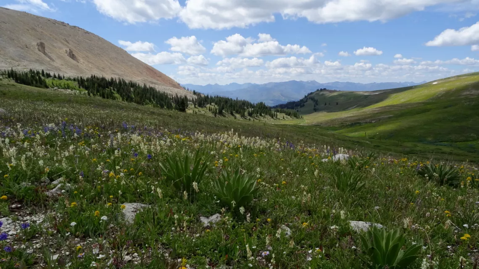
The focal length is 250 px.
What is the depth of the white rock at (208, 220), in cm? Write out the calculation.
Edges: (199, 220), (221, 216)
True size ≈ 34.8 cm
Size in the image = √((221 − 199)² + (220 − 216)²) = 22 px
Distance = focal length × true size / size in the image = 250 × 34.8 / 22 = 395.5 cm
